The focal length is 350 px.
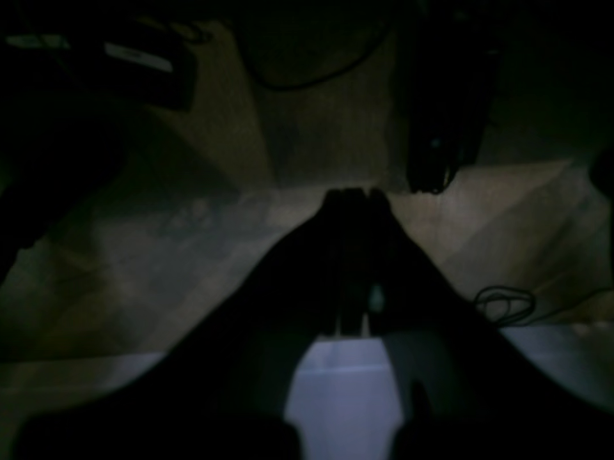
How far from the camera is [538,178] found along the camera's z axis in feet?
2.167

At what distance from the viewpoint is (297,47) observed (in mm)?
524

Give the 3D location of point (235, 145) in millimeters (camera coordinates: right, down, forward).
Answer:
(-128, -155, 657)

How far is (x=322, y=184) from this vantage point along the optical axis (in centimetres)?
69.8

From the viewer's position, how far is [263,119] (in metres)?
0.614

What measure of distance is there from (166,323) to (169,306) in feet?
0.338

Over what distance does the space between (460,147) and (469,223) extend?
0.249m

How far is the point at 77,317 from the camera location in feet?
3.685

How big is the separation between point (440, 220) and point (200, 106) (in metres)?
0.534

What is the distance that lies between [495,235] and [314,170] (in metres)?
0.461

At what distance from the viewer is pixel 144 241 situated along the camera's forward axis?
863 millimetres

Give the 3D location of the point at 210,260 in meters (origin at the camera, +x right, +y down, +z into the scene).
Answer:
(-0.235, 0.077, 0.891)

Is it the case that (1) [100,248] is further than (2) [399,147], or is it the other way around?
(1) [100,248]

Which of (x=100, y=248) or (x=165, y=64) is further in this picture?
(x=100, y=248)

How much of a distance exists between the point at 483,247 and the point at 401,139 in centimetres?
38.6

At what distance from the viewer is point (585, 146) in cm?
60.2

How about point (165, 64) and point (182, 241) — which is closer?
point (165, 64)

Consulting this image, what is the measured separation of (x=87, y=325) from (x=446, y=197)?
1.131 m

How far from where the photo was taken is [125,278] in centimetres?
97.0

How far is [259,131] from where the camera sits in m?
0.633

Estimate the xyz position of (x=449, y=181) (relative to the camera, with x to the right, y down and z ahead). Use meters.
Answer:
(0.274, -0.093, 0.639)
